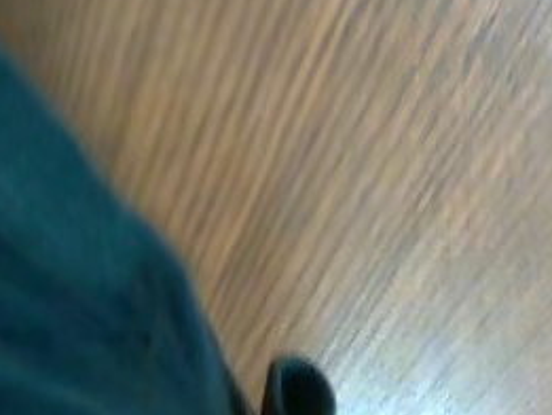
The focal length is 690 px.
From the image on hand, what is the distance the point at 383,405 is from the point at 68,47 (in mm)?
85

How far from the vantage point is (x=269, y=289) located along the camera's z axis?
117mm

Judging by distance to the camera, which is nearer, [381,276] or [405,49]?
[405,49]

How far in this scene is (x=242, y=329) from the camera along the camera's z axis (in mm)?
123

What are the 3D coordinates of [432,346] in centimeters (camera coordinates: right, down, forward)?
(2.8, 2.4, 12.1)

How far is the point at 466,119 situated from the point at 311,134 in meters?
0.022

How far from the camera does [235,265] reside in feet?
0.378

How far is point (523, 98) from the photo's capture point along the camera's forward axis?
0.096 meters

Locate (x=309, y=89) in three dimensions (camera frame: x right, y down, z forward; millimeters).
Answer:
(5, -17, 98)

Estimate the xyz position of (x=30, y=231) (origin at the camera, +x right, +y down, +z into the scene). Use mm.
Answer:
(-41, 4, 113)

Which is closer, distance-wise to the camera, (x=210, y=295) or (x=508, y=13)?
(x=508, y=13)

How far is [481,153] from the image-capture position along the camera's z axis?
101 mm

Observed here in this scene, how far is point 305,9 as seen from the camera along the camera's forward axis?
0.092 m

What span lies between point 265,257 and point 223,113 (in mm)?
26

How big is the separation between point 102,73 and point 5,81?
0.049 feet

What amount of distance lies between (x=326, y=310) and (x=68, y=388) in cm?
5.3

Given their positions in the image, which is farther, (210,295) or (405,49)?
(210,295)

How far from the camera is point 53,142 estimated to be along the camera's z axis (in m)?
0.105

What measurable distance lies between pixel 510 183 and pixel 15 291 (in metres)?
0.085

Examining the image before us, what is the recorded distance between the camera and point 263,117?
0.331 feet

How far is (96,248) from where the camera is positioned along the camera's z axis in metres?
0.114
